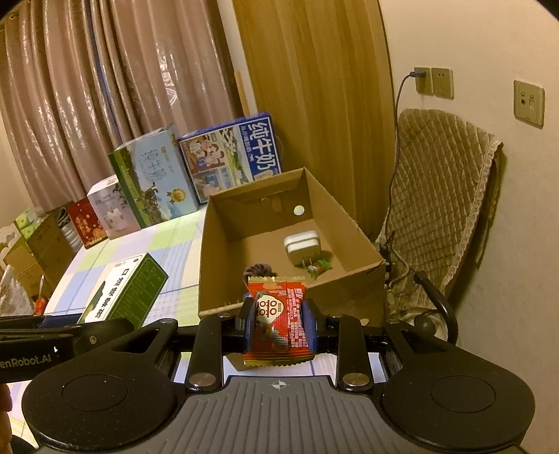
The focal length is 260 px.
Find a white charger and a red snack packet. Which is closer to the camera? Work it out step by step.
White charger: pixel (302, 246), depth ≈ 45.3 cm
Red snack packet: pixel (278, 314), depth ≈ 14.0 cm
Compare the depths: 14.0 < 45.3
Answer: red snack packet
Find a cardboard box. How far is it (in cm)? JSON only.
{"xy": [349, 223], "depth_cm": 35.8}
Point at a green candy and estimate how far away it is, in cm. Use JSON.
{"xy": [320, 267], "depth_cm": 46.2}
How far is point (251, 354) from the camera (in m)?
0.126
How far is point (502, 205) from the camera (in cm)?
48.0
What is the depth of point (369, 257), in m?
0.312
